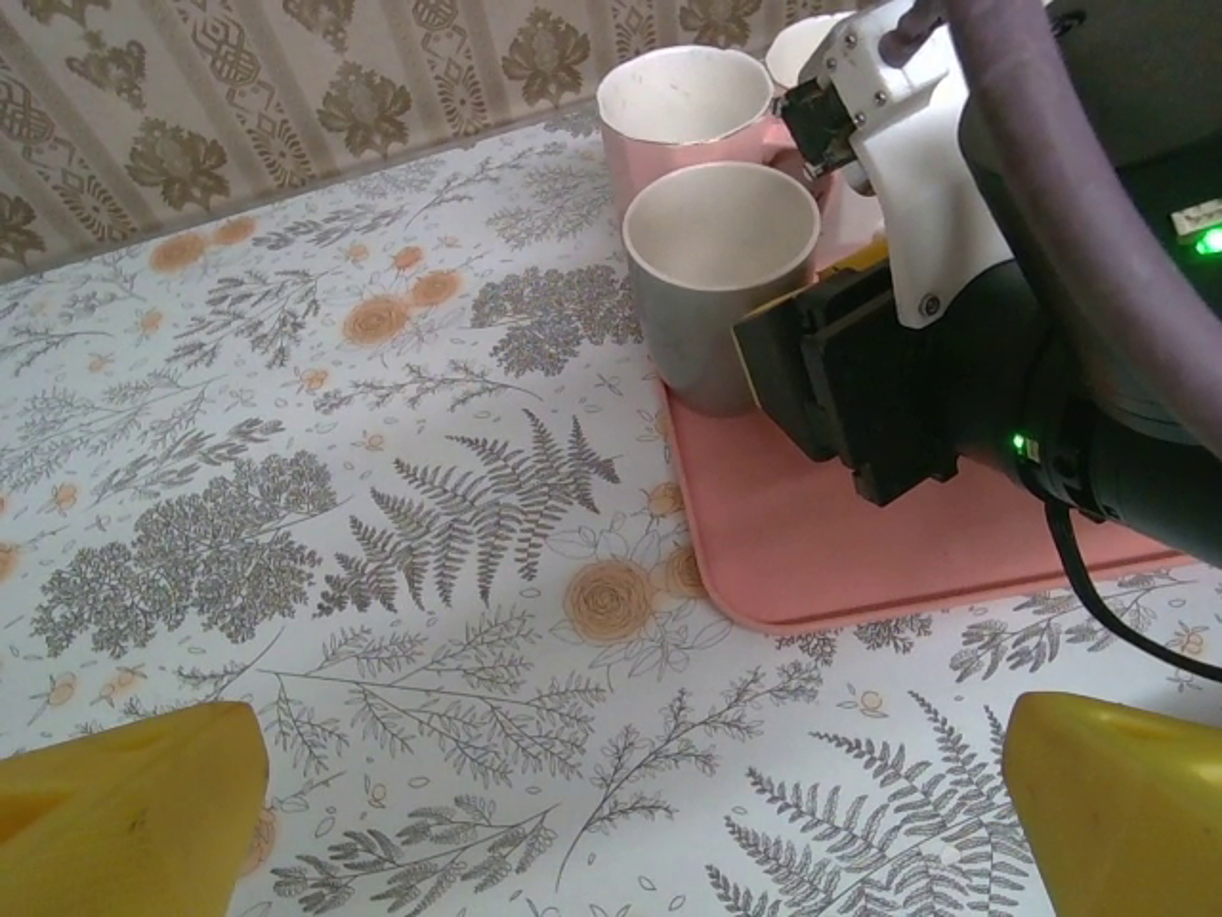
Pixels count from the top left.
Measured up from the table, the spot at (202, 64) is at 81 millimetres.
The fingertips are 211 millimetres off the table.
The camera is 308 millimetres above the table.
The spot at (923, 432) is 123 millimetres above the table.
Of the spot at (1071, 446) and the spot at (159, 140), the spot at (159, 140) is lower.
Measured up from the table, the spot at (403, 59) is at 49 millimetres.
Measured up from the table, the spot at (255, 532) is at 0 millimetres.
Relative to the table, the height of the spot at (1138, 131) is 246 millimetres.
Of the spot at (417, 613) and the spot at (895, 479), the spot at (417, 613) is lower.
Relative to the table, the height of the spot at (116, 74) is 89 millimetres.
